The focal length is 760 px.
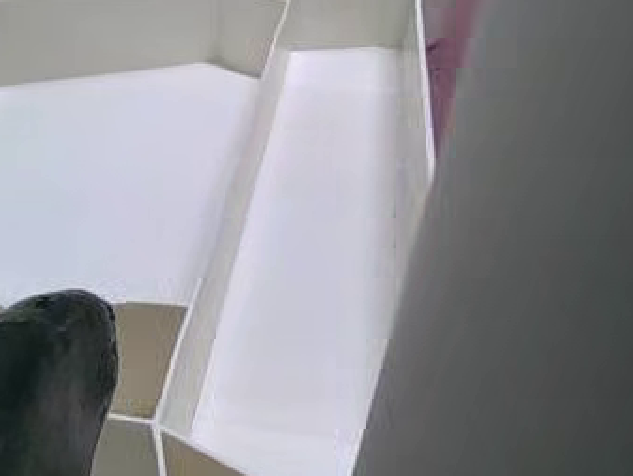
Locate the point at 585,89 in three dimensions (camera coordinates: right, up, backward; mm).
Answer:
(15, 9, -44)

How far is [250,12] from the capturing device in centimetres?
33.9

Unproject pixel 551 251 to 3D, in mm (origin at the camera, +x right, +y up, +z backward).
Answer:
(14, -1, -47)

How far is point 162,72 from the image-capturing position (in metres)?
0.337

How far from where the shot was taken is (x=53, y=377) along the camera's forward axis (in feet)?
0.245

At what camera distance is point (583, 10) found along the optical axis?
0.043 meters

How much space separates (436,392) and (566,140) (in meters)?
0.019

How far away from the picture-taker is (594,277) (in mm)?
46

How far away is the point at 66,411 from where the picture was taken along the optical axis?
3.01 inches

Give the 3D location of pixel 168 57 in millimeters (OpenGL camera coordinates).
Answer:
(-66, 81, -336)

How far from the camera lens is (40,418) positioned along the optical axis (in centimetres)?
7.1

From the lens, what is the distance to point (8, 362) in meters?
0.072

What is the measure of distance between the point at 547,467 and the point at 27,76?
298mm

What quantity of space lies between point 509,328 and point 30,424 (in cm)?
4.5

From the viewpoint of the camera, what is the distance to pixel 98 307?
3.74 inches
